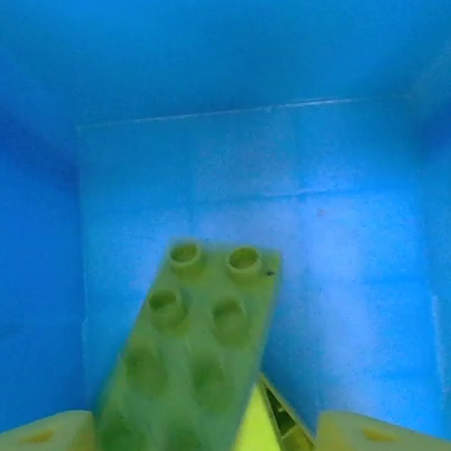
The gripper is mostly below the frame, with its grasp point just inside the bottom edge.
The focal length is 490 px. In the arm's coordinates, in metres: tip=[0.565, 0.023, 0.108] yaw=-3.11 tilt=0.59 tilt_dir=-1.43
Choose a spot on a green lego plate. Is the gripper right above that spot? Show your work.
Green lego plate: at (191, 374)
Going straight down, the gripper lands at: (208, 425)
Error right in the image ≈ -0.004 m
Error up in the image ≈ 0.009 m
Image right, in the arm's axes = (cos(yaw), sin(yaw)) = (cos(-3.11), sin(-3.11)) = (-1.000, -0.032)
Image up, in the arm's axes = (-sin(yaw), cos(yaw)) = (0.032, -1.000)
Move = error right × image right + error up × image up = -0.004 × (-1.000, -0.032) + 0.009 × (0.032, -1.000) = (0.004, -0.009) m
Target = tip + move = (0.565, 0.023) + (0.004, -0.009) = (0.569, 0.014) m
Distance to move = √(0.004² + (-0.009)²) = 0.010 m
Lined up (within 0.02 m)? 0.010 < 0.02, so yes
